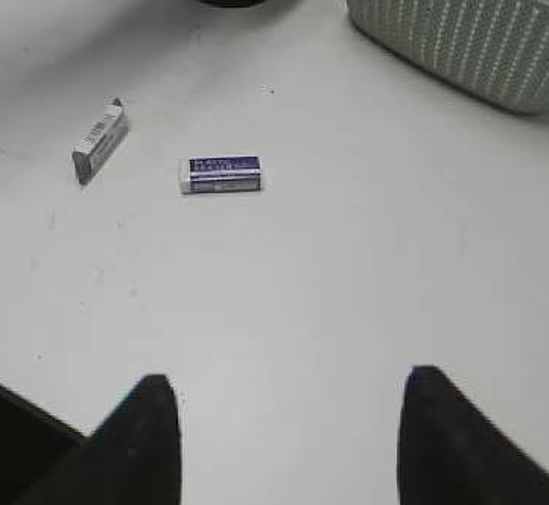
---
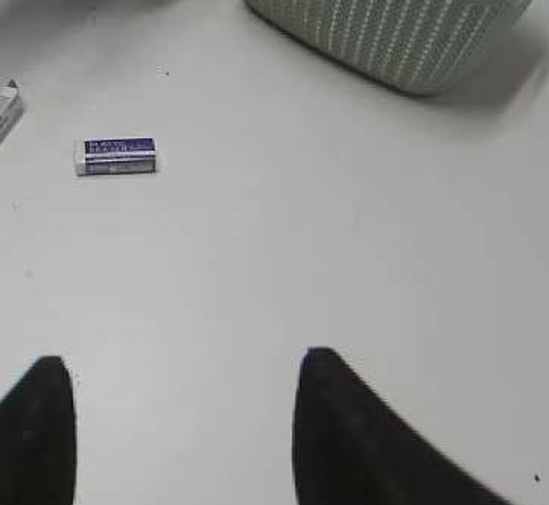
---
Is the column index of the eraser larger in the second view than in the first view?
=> No.
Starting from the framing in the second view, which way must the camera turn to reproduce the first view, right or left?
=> Left.
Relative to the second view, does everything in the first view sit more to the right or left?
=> Right.
